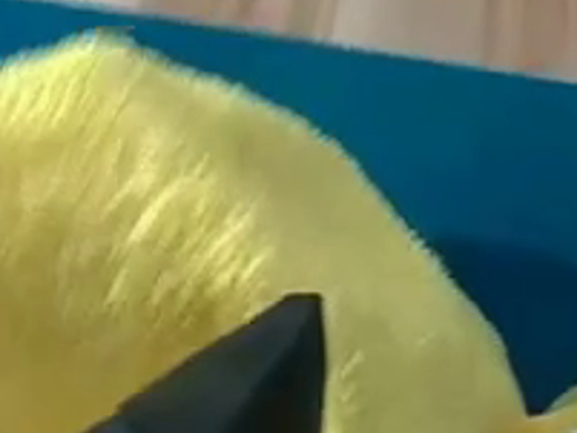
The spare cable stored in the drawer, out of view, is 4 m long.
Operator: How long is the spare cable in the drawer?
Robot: The spare cable is 4 m long.
Operator: Tell me the distance between the spot seen at x=179, y=265 and point x=38, y=219. Answer in millimetres. Tell me briefly.
Robot: Roughly 23 mm.
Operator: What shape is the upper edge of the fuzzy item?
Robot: Rounded, like an arch
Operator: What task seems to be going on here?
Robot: The gripper seems to be reaching for or handling a soft, fuzzy yellow item.
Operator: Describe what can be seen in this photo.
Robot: A fluffy yellow item, possibly a plush toy or soft fabric, fills much of the view and rests against a blue surface. A dark, pointed gripper tip reaches in from the bottom. A strip of light wood-like surface shows along the top.
